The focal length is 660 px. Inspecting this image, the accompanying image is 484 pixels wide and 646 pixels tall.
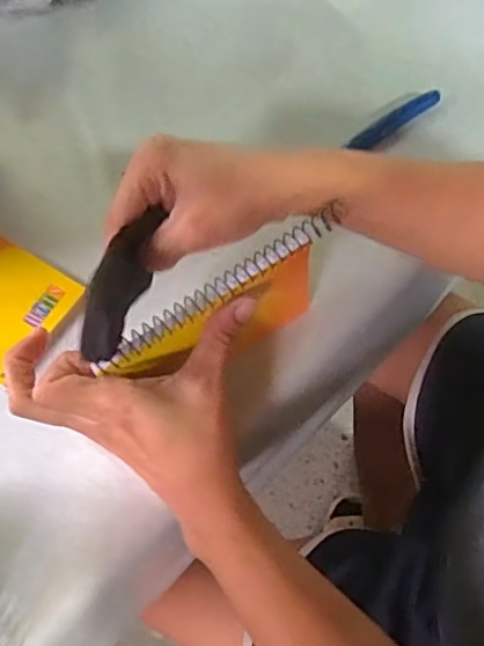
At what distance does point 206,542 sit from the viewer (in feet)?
1.100

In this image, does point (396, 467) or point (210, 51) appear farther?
point (396, 467)

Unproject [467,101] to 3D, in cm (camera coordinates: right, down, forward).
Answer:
(16.4, -15.9, 48.1)

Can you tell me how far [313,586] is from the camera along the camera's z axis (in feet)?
1.083

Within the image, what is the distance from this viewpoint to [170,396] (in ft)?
1.099

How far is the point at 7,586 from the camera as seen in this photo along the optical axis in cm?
36.0

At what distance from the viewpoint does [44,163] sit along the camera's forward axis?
479 millimetres

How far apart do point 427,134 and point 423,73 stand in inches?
2.10

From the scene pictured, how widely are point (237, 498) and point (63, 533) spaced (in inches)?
4.30

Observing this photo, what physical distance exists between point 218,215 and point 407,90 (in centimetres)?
23.4

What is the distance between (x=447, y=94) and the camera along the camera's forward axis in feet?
1.576

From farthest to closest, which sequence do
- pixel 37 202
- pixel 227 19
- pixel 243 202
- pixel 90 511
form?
pixel 227 19
pixel 37 202
pixel 90 511
pixel 243 202

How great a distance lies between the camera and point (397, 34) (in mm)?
516

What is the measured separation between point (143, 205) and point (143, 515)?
6.83 inches

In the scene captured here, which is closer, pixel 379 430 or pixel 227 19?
pixel 227 19

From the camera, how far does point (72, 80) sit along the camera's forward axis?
51.5 cm

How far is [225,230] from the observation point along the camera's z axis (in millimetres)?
344

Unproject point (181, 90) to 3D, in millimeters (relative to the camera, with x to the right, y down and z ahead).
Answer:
(-45, -171, 497)

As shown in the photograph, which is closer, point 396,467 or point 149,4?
point 149,4

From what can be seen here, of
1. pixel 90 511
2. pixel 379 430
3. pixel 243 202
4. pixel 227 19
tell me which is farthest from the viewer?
pixel 379 430

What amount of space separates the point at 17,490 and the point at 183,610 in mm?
255

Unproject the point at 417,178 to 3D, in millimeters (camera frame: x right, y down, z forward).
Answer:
(95, -77, 357)

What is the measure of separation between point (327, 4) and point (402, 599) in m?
0.463
